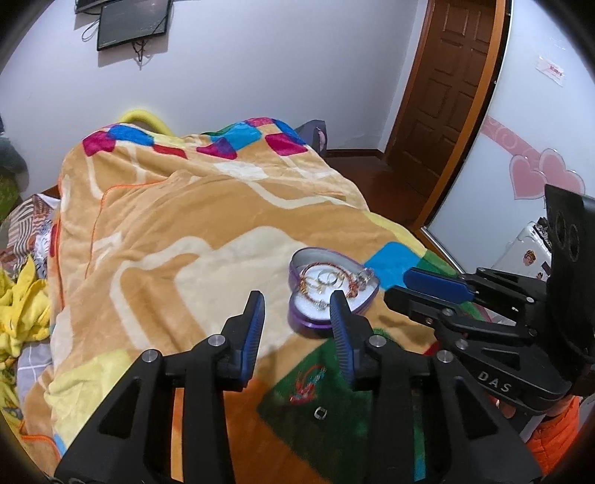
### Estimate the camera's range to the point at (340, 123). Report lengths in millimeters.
1687mm

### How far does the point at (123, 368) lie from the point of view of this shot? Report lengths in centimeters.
12cm

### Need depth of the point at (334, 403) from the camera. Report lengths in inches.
6in

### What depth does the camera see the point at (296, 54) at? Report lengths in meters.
1.10m

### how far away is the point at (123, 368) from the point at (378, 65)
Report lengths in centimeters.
213cm

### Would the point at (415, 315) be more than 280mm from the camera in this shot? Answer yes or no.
No

